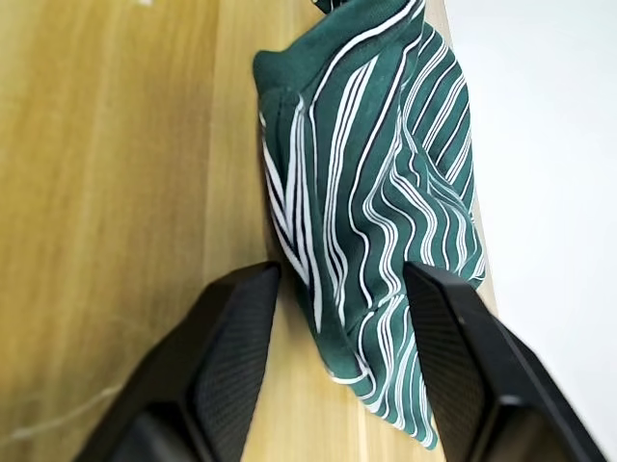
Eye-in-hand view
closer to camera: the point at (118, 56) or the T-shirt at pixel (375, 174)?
The point at (118, 56).
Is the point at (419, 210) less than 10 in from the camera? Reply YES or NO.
YES.
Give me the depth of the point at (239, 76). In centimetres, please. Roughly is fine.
11 cm.
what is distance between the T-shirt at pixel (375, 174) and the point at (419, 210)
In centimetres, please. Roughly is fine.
4 cm.
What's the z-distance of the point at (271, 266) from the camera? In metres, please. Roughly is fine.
0.09 m.
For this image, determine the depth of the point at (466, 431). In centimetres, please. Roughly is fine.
6 cm.
